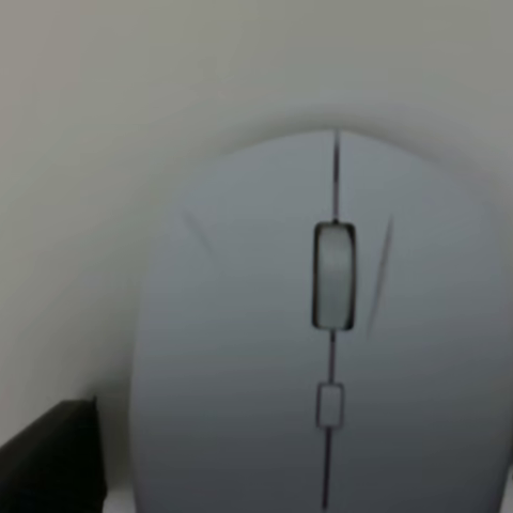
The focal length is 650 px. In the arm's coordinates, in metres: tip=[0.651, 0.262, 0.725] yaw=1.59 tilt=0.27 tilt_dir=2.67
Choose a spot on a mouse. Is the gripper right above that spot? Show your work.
Mouse: at (328, 322)
Where the gripper would land: (309, 418)
Offset right in the image ≈ -0.002 m
Offset up in the image ≈ 0.026 m
Image right, in the arm's axes = (cos(yaw), sin(yaw)) = (cos(1.59), sin(1.59)) = (-0.019, 1.000)
Image up, in the arm's axes = (-sin(yaw), cos(yaw)) = (-1.000, -0.019)
Move = offset right · image right + offset up · image up = -0.002 · (-0.019, 1.000) + 0.026 · (-1.000, -0.019) = (-0.026, -0.002) m
Goal = tip + move = (0.651, 0.262) + (-0.026, -0.002) = (0.625, 0.260) m
Distance to move = √((-0.026)² + (-0.002)²) = 0.026 m
Lined up (within 0.02 m)? 0.026 ≥ 0.02, so no
